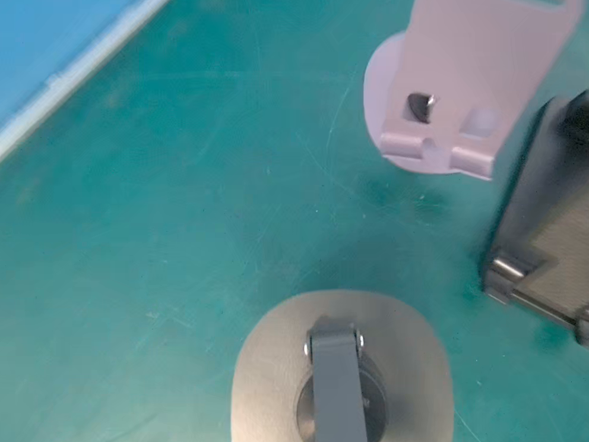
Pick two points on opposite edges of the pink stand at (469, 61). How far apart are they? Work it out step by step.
Real size ≈ 6.1 cm
Edge pixels: (407, 26), (533, 97)
Apparent size = sqrt((533 - 407)^2 + (97 - 26)^2) = 145 px
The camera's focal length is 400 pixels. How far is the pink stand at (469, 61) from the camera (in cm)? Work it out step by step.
Distance from the camera = focal length * real size / apparent size = 400 * 6.1 / 145 = 16.8 cm
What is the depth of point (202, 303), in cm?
20.5
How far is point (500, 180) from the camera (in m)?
0.228
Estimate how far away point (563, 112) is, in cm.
23.1
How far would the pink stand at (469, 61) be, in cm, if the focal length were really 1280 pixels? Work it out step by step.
Distance from the camera = focal length * real size / apparent size = 1280 * 6.1 / 145 = 53.8 cm
